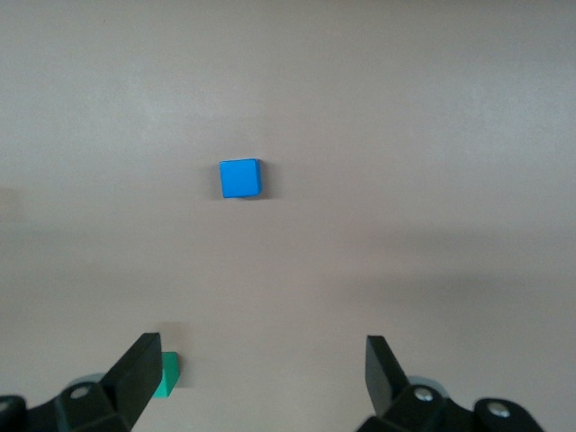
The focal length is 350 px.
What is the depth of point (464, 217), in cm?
52.2
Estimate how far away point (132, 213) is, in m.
0.535
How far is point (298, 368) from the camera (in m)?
0.573
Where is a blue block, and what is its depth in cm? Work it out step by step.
Pixel: (240, 176)
Edge pixels: (221, 180), (261, 177)
Apparent span = √((261 - 221)² + (180 - 177)²) = 40 px
Actual span ≈ 5.5 cm
Depth = focal length × actual span / apparent span = 350 × 5.5 / 40 = 48.1 cm
